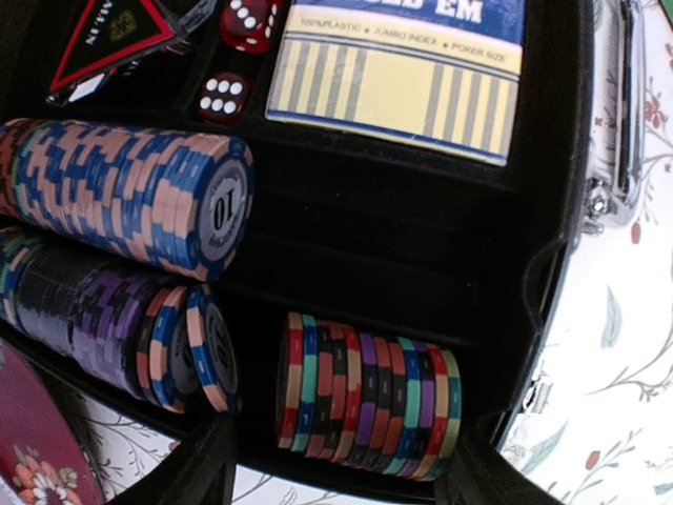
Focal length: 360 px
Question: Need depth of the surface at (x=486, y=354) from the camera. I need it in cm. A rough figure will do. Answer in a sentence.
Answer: The surface at (x=486, y=354) appears at a camera distance of 9 cm.

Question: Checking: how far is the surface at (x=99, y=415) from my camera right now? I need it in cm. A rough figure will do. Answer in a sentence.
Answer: The surface at (x=99, y=415) lies at roughly 14 cm from the camera.

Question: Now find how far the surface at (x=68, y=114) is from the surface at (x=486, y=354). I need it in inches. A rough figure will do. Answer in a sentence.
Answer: The estimated distance from the surface at (x=68, y=114) to the surface at (x=486, y=354) is 7 in.

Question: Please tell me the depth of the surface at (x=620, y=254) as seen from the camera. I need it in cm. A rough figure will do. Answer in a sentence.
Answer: The surface at (x=620, y=254) is at a depth of 10 cm.

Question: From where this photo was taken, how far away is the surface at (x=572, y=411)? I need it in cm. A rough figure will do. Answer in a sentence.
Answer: Relative to the camera, the surface at (x=572, y=411) sits at a depth of 11 cm.

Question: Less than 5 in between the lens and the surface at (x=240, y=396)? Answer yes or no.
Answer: yes

